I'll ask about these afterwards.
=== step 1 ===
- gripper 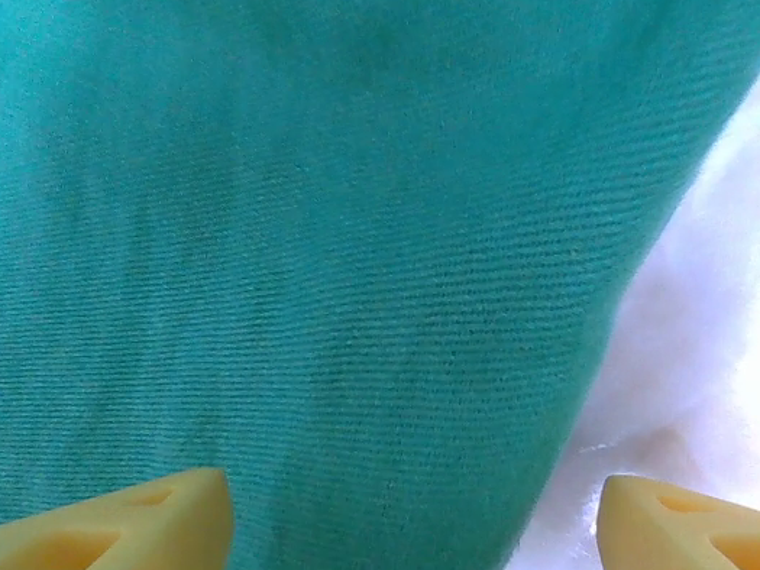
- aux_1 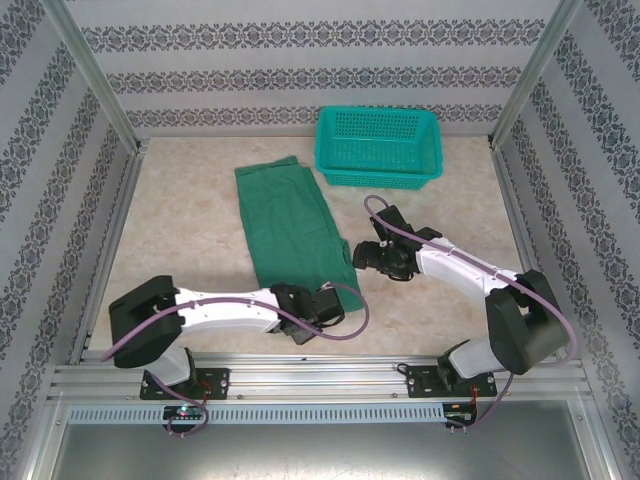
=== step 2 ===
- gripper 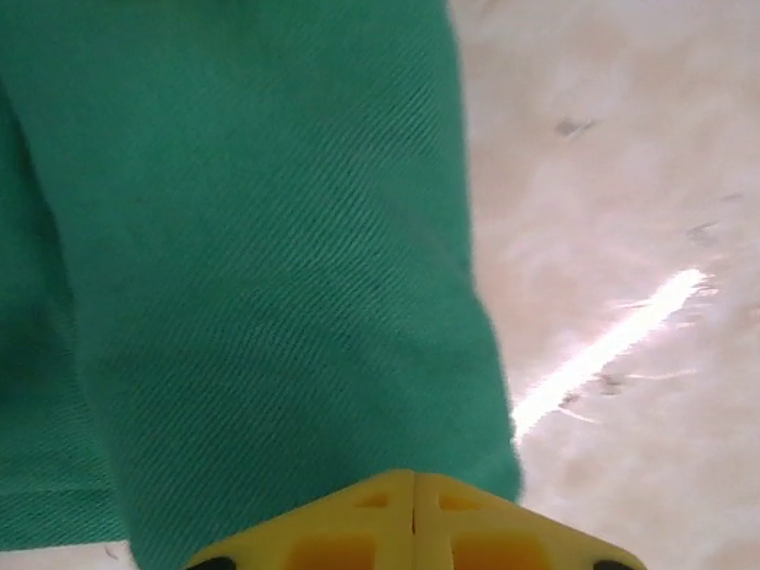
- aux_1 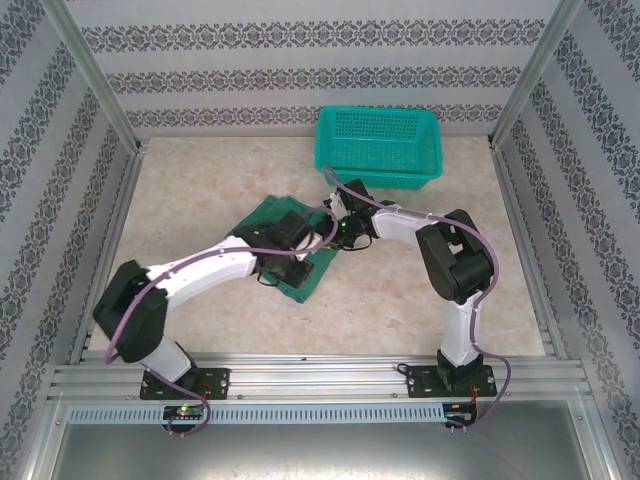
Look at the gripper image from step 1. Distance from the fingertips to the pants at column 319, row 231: 0.053 m.
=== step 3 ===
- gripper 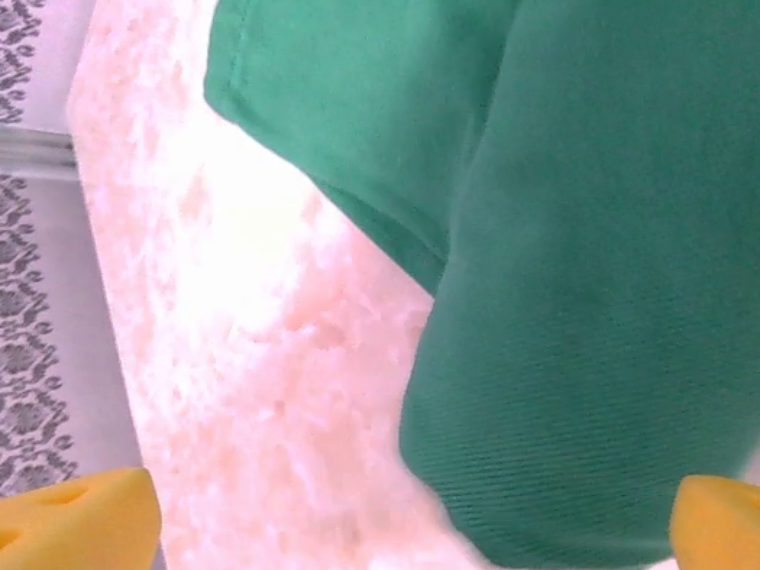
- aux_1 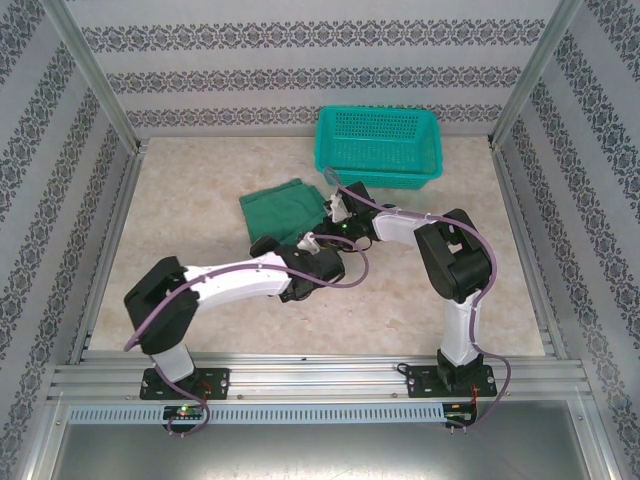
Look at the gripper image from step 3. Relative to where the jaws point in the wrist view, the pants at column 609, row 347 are 0.008 m up.
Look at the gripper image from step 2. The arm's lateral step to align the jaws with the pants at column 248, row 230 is 0.032 m to the left.
